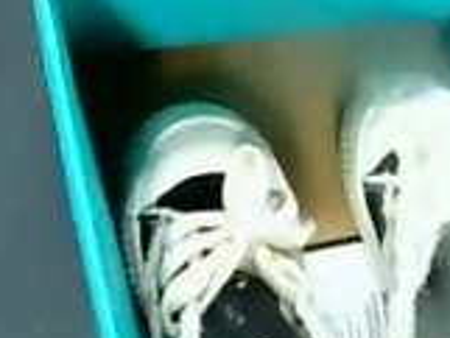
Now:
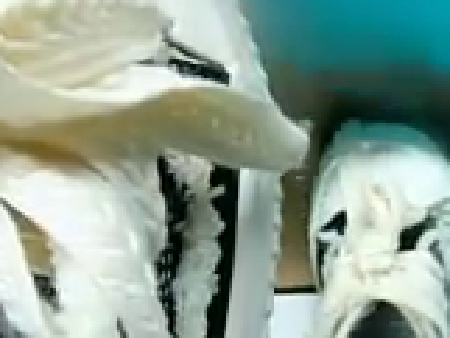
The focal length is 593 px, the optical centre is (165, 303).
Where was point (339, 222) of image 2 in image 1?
[390, 162]
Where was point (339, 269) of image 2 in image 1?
[405, 204]
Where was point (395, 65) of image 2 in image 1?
[388, 24]
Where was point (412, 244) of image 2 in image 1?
out of view
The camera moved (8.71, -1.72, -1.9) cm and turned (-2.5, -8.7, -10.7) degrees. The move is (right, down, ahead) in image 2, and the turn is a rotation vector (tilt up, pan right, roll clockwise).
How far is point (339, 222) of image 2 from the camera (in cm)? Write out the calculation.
Match in image 1: (390, 162)
Lens distortion: too large to triangulate
Depth by eye ≈ 29.0 cm
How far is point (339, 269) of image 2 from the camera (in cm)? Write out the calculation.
Match in image 1: (405, 204)
Lens distortion: too large to triangulate
Depth by eye ≈ 27.8 cm
